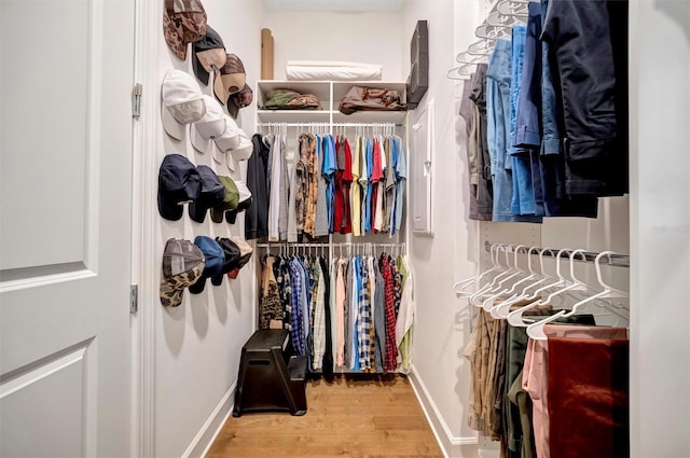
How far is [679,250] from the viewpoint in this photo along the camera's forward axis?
0.52 meters

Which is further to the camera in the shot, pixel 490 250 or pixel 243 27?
pixel 243 27

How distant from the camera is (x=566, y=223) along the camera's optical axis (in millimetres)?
1139

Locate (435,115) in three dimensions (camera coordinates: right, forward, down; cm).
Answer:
(54, 174, -68)

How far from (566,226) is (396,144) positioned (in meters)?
1.39

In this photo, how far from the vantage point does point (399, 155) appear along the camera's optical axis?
7.38 ft

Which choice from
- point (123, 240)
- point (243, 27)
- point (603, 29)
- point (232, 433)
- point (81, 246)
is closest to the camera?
point (603, 29)

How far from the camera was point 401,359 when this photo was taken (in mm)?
2217

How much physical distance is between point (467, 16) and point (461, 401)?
1.89 metres

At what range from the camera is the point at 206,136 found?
1.42 m

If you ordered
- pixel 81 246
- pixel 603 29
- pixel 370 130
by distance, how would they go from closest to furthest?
1. pixel 603 29
2. pixel 81 246
3. pixel 370 130

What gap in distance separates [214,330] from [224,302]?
0.19 meters

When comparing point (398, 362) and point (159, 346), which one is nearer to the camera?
point (159, 346)

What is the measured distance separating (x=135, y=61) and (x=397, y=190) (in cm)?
172

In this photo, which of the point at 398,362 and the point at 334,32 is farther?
the point at 334,32

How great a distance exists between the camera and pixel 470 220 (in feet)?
4.76

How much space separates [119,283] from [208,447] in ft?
3.64

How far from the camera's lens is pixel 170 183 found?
1104mm

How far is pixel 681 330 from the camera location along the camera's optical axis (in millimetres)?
511

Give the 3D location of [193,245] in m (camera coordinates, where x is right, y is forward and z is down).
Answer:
(-0.63, 1.21, 0.07)

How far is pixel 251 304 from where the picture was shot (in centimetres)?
222

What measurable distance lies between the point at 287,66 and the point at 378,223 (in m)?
1.49

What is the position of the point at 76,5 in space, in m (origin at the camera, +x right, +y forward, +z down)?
(-0.73, 0.79, -0.61)
